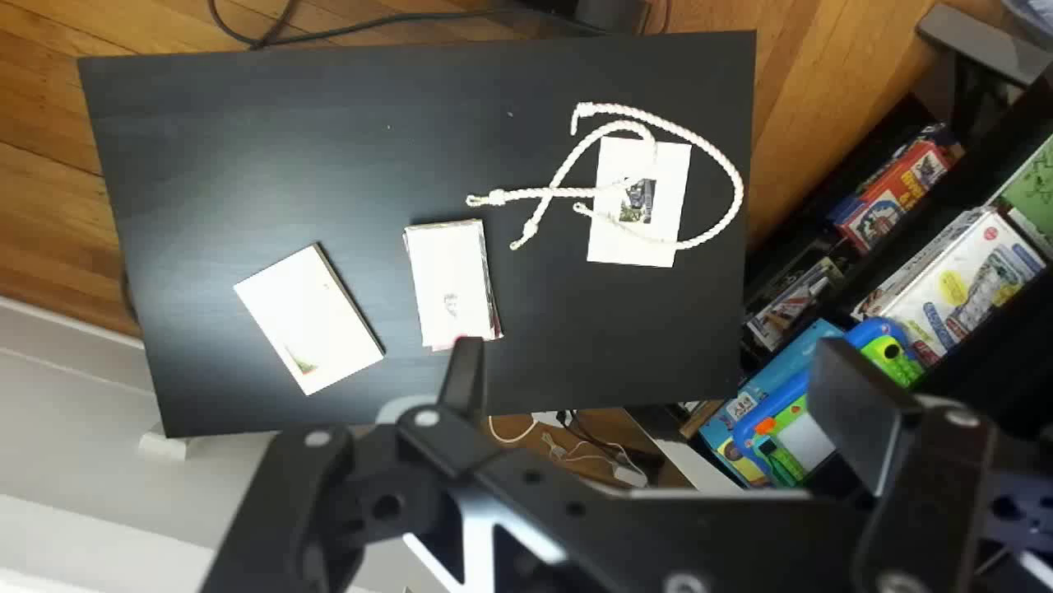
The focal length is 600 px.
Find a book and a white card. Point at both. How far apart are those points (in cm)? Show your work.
Book: pixel (298, 301), depth ≈ 88.5 cm
White card: pixel (645, 204), depth ≈ 88.1 cm
Offset in the image plane ≈ 52.7 cm
Depth offset = 88.5 − 88.1 = 0.4 cm
Distance = √(offset in the image plane² + depth offset²) = √(52.7² + 0.4²) = 52.7 cm
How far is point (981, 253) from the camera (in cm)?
97.6
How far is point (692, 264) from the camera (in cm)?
91.4
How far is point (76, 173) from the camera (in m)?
1.299
